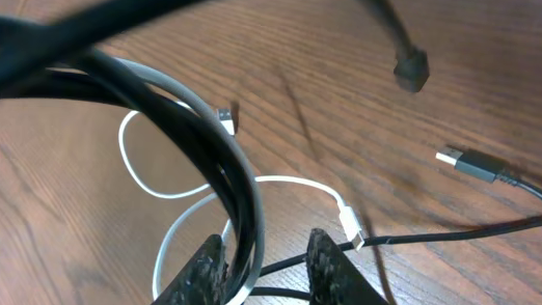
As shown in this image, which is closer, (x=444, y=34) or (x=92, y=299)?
(x=444, y=34)

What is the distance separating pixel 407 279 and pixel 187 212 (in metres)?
0.198

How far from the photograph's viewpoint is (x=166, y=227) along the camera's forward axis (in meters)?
0.333

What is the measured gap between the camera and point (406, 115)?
236mm

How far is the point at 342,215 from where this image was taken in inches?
9.59

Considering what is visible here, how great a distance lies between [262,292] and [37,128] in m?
0.462

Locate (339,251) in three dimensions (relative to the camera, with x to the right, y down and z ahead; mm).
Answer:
(16, 23, 81)

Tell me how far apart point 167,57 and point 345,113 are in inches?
8.93

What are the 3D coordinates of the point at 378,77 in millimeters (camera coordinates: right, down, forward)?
(79, -56, 250)

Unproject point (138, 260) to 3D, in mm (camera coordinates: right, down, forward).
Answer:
(-137, 112, 345)

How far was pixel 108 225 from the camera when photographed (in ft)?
1.250

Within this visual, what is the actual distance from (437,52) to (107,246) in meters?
0.375

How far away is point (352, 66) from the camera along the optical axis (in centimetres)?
26.2

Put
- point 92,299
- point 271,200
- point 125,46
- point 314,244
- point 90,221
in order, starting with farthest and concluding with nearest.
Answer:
point 125,46 > point 90,221 > point 92,299 > point 271,200 > point 314,244

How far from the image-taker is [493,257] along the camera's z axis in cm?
19.8

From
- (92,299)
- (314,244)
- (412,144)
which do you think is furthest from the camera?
(92,299)

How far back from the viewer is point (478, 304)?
0.649ft

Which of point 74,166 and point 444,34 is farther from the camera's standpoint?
point 74,166

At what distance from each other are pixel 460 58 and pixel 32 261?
21.68 inches

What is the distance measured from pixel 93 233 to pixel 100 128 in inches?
5.21

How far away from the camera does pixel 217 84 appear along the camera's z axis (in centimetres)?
33.2

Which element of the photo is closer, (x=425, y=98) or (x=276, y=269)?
(x=425, y=98)

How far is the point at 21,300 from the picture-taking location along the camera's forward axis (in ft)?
1.476
